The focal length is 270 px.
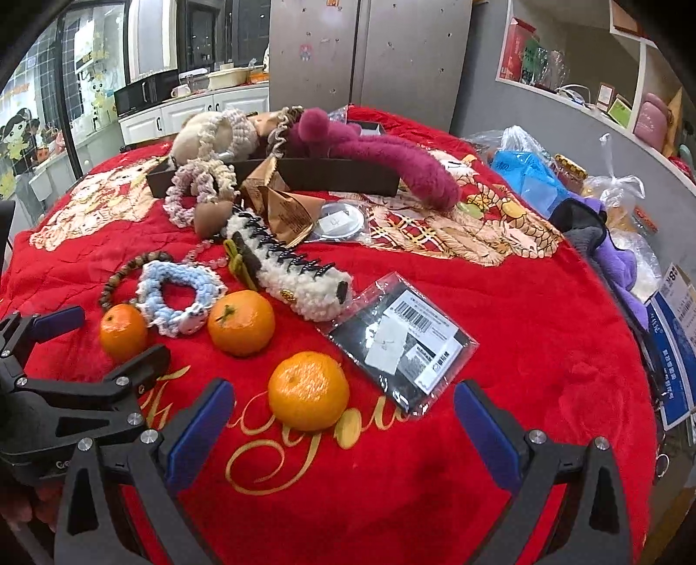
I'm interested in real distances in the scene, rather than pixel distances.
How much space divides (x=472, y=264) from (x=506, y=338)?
76 mm

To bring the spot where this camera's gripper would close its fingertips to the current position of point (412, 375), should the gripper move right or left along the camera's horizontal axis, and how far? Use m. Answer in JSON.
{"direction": "right", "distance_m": 0.037}

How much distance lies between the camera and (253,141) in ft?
0.841

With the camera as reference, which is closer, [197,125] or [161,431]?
[161,431]

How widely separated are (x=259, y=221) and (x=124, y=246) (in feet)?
0.539

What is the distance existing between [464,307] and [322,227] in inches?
5.18

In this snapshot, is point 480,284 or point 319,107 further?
point 319,107

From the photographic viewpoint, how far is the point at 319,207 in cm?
21.8

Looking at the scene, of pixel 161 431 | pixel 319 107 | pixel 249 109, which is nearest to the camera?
pixel 161 431

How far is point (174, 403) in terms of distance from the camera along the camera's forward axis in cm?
12.1

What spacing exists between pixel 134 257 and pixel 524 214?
1.406 ft

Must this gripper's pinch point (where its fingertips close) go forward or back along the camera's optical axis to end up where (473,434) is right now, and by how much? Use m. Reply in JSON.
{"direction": "back", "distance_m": 0.042}

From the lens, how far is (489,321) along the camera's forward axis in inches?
6.82

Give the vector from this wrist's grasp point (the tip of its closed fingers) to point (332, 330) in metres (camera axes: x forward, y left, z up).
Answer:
(0.024, 0.007, 0.019)

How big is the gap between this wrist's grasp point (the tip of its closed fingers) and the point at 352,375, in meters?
0.013

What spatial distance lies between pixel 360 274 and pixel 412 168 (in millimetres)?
121

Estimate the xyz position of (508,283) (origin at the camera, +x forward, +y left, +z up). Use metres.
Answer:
(0.202, -0.145, 0.015)

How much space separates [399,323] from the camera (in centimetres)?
16.0

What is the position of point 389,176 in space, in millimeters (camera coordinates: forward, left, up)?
(259, -49, 132)

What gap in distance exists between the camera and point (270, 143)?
27.1cm

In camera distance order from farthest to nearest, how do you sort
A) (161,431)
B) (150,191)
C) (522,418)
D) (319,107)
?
1. (319,107)
2. (150,191)
3. (522,418)
4. (161,431)

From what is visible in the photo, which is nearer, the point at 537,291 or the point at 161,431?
the point at 161,431

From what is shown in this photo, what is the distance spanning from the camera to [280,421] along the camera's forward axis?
124mm

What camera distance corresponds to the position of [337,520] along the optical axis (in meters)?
0.093

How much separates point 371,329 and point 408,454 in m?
0.074

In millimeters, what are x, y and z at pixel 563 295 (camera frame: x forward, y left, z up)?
(198, -219, 5)

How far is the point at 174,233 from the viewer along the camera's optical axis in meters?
0.220
